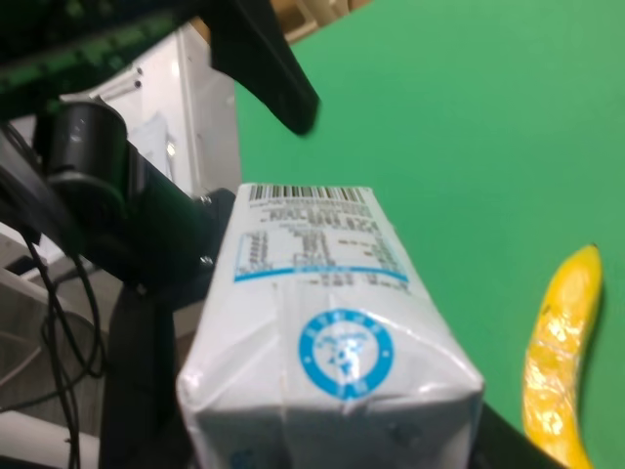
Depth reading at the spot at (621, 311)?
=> 36.1cm
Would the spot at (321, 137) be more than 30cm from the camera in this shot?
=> yep
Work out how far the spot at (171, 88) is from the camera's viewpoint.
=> 100.4cm
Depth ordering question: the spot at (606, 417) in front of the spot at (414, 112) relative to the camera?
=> yep
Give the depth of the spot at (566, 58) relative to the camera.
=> 46.3cm
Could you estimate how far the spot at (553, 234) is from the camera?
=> 40.1cm
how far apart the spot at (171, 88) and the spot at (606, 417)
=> 85.6cm
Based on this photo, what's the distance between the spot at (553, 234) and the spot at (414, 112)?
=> 16.6cm
